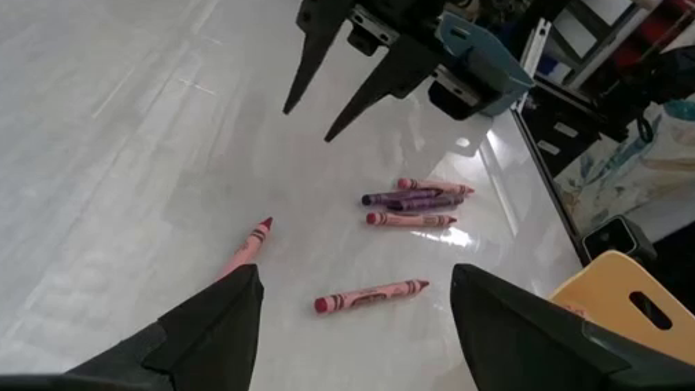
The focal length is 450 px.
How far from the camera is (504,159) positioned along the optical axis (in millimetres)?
583

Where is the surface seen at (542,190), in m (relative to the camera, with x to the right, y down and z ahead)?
(0.243, -0.006, 0.575)

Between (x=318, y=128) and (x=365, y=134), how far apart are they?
0.184 feet

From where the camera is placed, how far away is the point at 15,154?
0.231 metres

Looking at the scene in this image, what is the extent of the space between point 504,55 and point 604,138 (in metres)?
0.446

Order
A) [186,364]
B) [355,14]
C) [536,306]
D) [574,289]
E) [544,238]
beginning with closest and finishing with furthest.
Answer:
[186,364]
[536,306]
[355,14]
[574,289]
[544,238]

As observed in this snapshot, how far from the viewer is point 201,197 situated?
279 millimetres

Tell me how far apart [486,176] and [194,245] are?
0.366m

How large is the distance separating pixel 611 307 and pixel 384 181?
0.206 meters

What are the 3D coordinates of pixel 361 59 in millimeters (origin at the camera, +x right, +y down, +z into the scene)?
(16, -173, 578)

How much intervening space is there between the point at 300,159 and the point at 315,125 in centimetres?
5.7

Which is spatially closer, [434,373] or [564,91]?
[434,373]

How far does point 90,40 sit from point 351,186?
23.4 centimetres

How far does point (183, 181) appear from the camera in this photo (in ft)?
0.921

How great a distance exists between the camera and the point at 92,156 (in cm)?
25.7

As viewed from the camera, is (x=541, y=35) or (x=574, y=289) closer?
(x=574, y=289)

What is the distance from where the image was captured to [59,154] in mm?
246

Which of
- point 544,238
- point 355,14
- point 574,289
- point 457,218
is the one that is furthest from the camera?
point 544,238

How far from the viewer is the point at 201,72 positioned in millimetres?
377

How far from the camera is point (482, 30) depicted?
734 mm

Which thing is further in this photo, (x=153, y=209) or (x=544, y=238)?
(x=544, y=238)

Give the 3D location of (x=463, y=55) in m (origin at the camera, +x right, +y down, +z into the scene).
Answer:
(0.078, -0.095, 0.313)

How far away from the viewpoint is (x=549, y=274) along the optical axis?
1.427 feet
